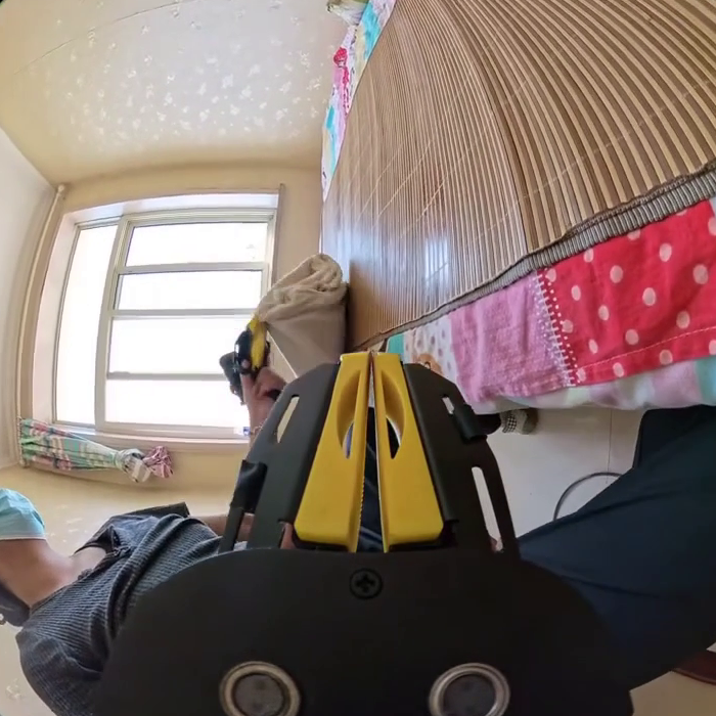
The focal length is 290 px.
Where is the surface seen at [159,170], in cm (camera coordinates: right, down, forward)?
(-160.2, -150.2, 169.7)

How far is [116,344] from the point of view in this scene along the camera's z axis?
1.801 metres

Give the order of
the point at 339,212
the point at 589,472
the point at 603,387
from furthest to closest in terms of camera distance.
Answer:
the point at 339,212 → the point at 589,472 → the point at 603,387

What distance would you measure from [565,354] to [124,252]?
2.822 metres

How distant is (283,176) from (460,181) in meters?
2.161

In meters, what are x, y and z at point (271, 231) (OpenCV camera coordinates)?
(-0.645, -0.937, 1.972)

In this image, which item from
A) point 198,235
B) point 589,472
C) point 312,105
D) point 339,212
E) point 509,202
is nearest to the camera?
point 509,202

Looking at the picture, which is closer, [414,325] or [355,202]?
[414,325]

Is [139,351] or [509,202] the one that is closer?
[509,202]

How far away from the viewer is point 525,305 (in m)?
0.177

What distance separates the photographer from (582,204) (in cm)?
11.7

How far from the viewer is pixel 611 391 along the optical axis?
0.126 metres

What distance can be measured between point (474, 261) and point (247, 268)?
2.098 metres

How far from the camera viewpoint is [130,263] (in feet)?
6.147

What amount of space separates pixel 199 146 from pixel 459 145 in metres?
2.250

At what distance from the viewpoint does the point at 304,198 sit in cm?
193.3

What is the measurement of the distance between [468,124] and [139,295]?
247.5 cm

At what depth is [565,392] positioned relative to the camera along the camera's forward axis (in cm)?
16.3

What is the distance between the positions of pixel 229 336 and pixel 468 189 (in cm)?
204.4

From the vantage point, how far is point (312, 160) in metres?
1.881

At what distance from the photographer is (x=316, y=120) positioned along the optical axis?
148.6 centimetres

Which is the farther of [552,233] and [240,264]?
[240,264]

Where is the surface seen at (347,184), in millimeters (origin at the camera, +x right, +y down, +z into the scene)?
(-37, -547, 816)
